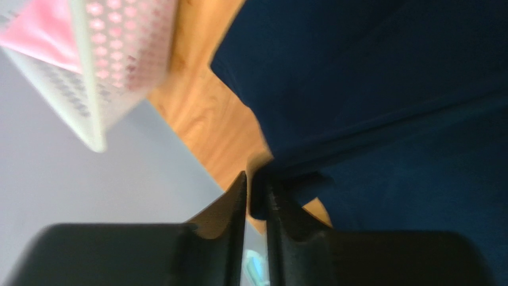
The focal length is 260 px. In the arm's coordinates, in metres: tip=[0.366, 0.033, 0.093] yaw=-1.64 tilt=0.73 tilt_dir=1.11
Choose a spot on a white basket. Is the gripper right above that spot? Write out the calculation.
White basket: pixel (122, 28)
Going straight down, the gripper lands at: (319, 127)
Error right in the image ≈ -0.124 m
Error up in the image ≈ 0.065 m
Image right, in the arm's axes = (cos(yaw), sin(yaw)) = (cos(-1.64), sin(-1.64)) = (-0.069, -0.998)
Image up, in the arm's axes = (-sin(yaw), cos(yaw)) = (0.998, -0.069)
Move = error right × image right + error up × image up = -0.124 × (-0.069, -0.998) + 0.065 × (0.998, -0.069) = (0.073, 0.119) m
Target = tip + move = (0.366, 0.033) + (0.073, 0.119) = (0.439, 0.152) m
Distance to move = √(0.073² + 0.119²) = 0.140 m
Lined up (within 0.02 m)? 0.140 ≥ 0.02, so no
